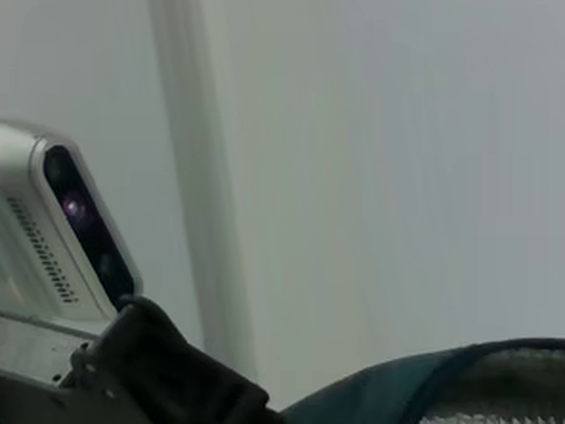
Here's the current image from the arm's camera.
[INFO] the surface at 336,233 distance to camera: 102.4 cm
[INFO] the surface at 317,318-the surface at 128,73 closer to camera: The surface at 317,318
[INFO] camera-to-surface at 239,10 distance: 120.6 cm
[INFO] the surface at 228,98 depth value: 128.5 cm
[INFO] deeper of the surface at 428,270 and the surface at 317,350: The surface at 317,350
[INFO] direct distance the surface at 239,10–the surface at 228,98: 11.4 cm
